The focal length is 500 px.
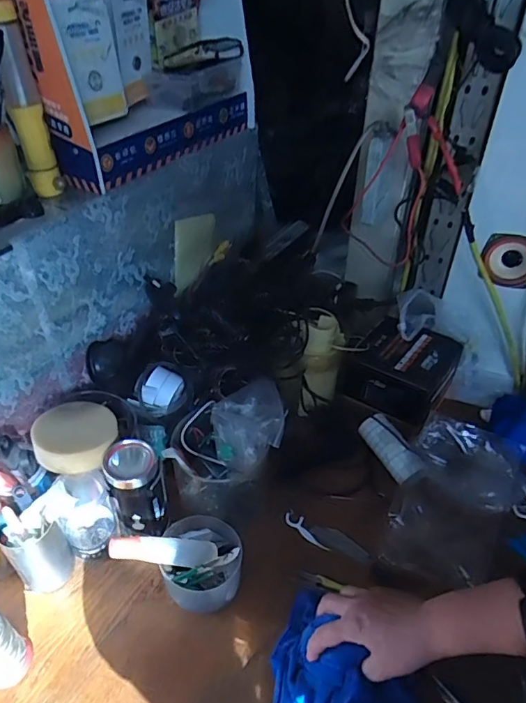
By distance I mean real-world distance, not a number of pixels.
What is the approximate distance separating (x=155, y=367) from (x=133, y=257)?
15.8cm

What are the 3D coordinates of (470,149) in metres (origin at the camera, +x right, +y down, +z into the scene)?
(0.266, -0.257, 0.724)

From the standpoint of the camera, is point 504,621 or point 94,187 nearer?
point 504,621

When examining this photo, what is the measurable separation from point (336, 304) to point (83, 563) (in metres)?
0.54

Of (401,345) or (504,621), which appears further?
(401,345)

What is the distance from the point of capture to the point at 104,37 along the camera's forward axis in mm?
633

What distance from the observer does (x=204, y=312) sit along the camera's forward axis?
72.2 cm

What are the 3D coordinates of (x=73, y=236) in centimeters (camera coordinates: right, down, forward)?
(-23.3, -13.6, 60.7)

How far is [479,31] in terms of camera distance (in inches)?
24.22

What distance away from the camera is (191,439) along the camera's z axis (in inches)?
25.66

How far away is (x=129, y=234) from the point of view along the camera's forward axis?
0.68m

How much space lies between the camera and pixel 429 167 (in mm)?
752

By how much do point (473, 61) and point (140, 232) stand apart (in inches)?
17.76

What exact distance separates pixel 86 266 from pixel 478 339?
589 millimetres

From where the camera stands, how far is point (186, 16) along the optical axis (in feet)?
2.53

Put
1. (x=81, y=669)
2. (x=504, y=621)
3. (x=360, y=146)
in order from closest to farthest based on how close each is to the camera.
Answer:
(x=504, y=621) < (x=81, y=669) < (x=360, y=146)

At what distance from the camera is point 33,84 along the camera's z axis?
59.5cm

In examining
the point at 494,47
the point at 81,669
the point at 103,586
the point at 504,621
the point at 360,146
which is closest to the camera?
the point at 504,621

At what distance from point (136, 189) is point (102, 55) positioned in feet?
0.50

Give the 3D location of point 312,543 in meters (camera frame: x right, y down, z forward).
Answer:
(0.061, 0.247, 0.621)

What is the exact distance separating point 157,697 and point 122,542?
16.7 centimetres

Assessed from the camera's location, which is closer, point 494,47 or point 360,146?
point 494,47

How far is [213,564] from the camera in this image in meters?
0.54
